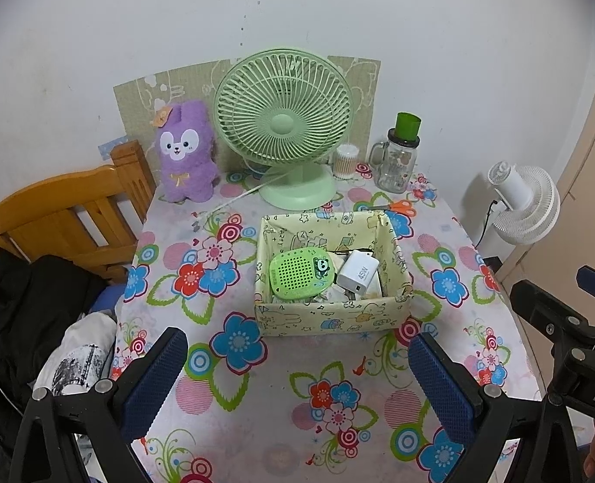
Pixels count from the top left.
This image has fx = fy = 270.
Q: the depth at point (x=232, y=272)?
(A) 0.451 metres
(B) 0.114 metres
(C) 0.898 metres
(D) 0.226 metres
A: A
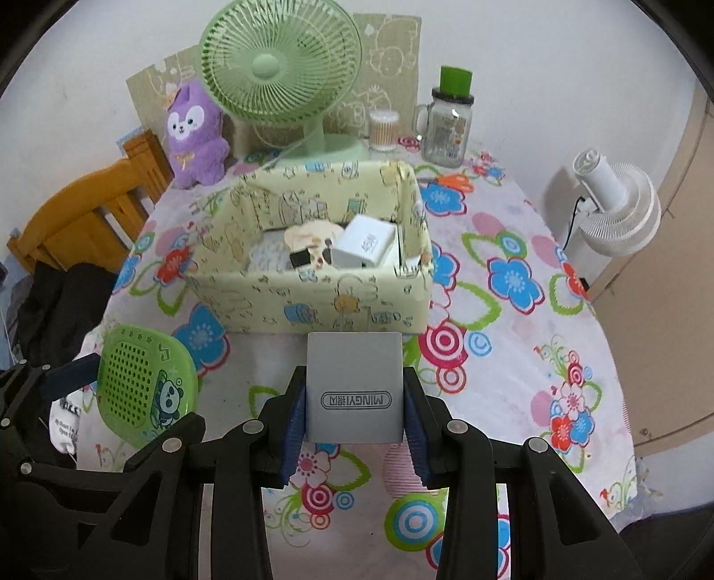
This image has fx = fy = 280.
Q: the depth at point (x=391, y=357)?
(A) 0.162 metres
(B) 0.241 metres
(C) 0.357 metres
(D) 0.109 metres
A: D
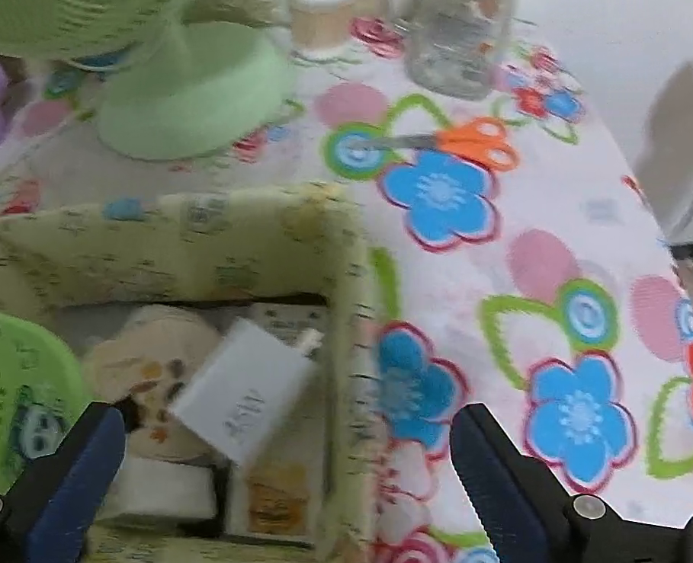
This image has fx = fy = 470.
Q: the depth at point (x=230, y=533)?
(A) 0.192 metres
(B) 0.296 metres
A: A
